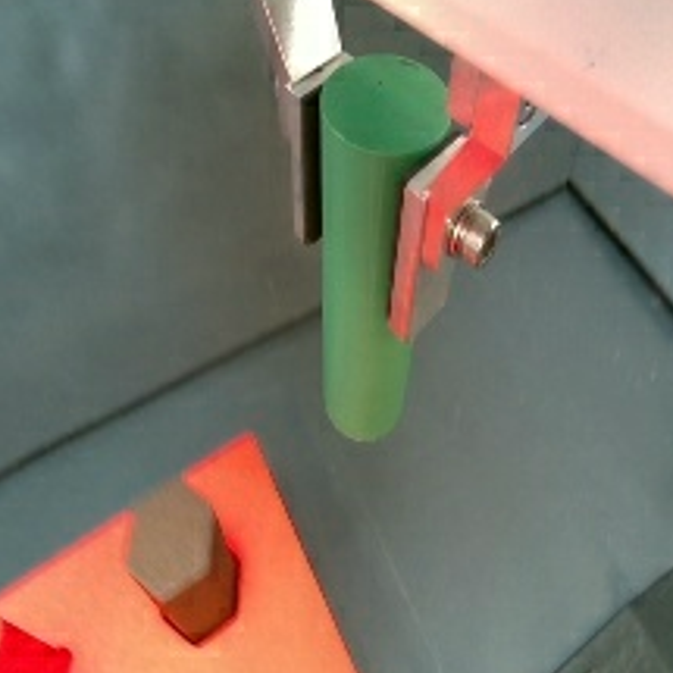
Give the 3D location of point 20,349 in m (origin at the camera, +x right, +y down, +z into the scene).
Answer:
(-0.175, 0.005, 0.269)

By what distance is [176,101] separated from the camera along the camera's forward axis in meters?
0.282

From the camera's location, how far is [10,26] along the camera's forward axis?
9.85 inches

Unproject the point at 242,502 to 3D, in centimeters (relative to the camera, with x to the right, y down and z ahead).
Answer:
(-4.3, 5.8, 22.5)

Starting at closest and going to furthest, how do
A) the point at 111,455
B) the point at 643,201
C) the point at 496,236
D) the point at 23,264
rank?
1. the point at 496,236
2. the point at 23,264
3. the point at 111,455
4. the point at 643,201

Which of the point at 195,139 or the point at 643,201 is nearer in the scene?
the point at 195,139

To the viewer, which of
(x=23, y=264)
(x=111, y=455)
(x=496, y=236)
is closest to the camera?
(x=496, y=236)

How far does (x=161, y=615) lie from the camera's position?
20.2 cm

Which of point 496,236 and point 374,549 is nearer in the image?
point 496,236

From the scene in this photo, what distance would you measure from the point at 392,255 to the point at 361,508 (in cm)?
16.8

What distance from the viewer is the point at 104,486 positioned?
278mm

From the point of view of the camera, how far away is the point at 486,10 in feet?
0.220

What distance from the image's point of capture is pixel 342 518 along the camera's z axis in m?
0.274

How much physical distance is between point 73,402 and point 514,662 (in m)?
0.265

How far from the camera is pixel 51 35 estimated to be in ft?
0.842

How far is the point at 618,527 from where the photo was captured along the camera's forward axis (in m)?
0.276

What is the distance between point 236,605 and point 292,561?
0.027 metres

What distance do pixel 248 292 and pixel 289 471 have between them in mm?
89

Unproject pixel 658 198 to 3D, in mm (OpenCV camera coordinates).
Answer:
(235, -75, 357)

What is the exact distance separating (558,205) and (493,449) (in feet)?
0.605

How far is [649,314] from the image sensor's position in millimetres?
347

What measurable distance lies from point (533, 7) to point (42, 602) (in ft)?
0.772

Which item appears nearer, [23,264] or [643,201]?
[23,264]
